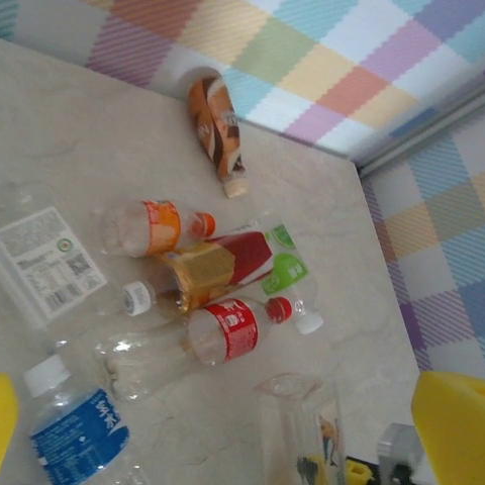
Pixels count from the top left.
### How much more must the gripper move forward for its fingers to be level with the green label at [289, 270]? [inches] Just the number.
14.0

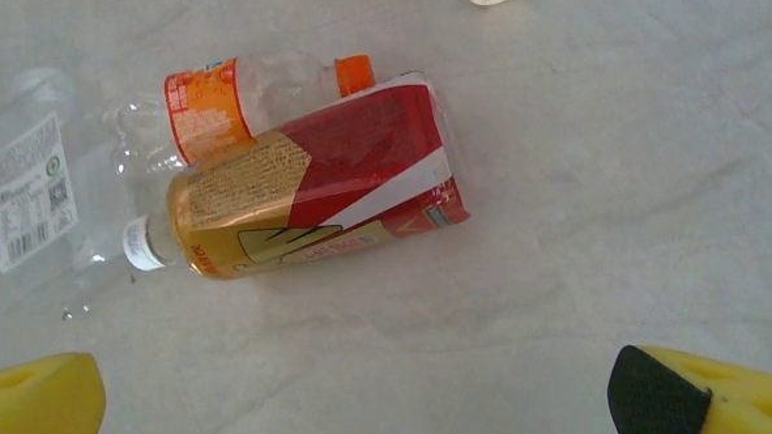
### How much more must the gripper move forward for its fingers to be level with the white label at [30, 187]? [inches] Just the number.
8.1

